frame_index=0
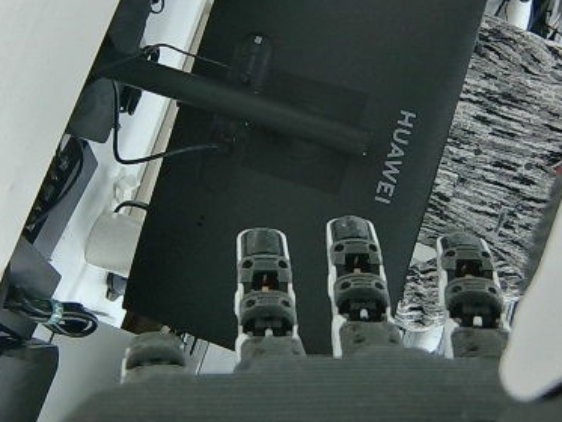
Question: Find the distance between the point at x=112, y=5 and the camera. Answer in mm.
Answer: 625 mm

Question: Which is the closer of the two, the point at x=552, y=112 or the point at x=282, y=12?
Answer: the point at x=282, y=12

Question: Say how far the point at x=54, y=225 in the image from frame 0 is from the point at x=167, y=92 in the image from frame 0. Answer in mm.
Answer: 213 mm

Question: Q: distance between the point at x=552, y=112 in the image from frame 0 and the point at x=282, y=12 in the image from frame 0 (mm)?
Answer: 744 mm

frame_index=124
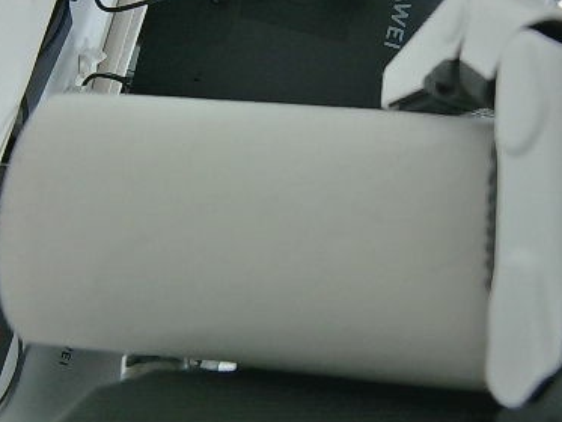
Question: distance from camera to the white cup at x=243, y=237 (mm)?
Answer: 109 mm

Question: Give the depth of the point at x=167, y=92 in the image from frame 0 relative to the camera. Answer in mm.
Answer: 738 mm

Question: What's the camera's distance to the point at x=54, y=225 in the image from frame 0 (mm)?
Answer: 815 mm

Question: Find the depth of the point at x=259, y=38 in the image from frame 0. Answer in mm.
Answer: 818 mm

